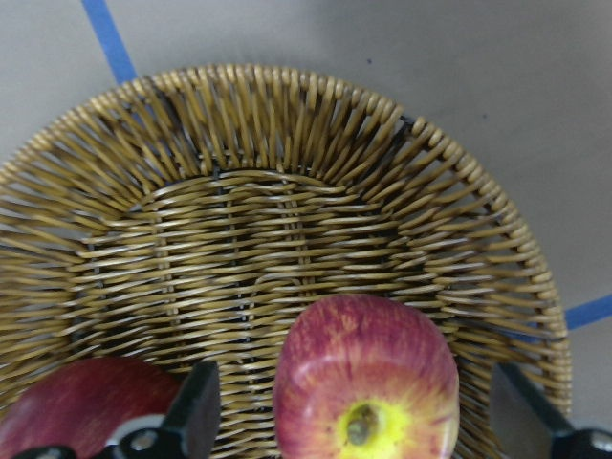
Depth of the wicker basket near (288, 123) minus depth of the spot at (442, 369)? Report lengths in cm.
2.4 centimetres.
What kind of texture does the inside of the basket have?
It has a woven texture made of thin, interlaced brown strands.
How much deeper does the spot at (567, 103) sit in the image than the streaky red apple near (369, 382)? Report lengths in cm.
4.9 centimetres.
Report the point-to-point distance between the spot at (15, 74) and the wicker basket near (288, 123). Report lengths in cm.
12.4 centimetres.
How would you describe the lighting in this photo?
Dim and fairly even
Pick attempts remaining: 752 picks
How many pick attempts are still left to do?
752 picks
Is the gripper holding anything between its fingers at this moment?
No, its fingers are open and nothing is clearly gripped between them.
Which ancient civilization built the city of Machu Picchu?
The Inca
